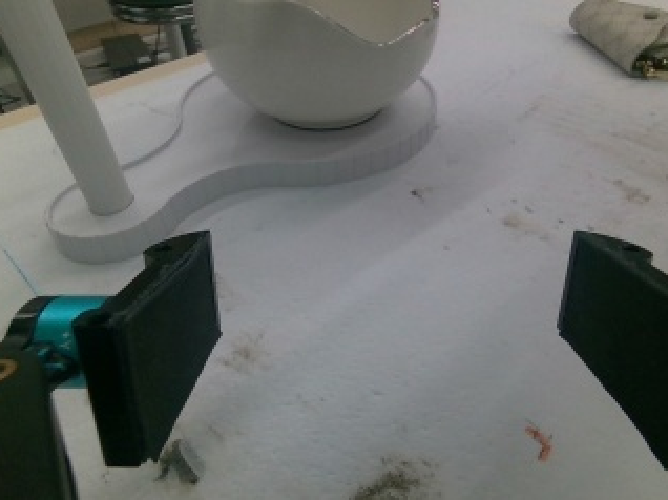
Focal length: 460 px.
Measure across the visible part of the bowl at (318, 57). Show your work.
Real size: about 11.4 cm
Opposite edges: (211, 64), (425, 64)
Apparent size = 425 - 211 = 214 px
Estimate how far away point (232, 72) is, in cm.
23.2
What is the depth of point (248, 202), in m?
0.238
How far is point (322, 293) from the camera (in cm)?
19.0
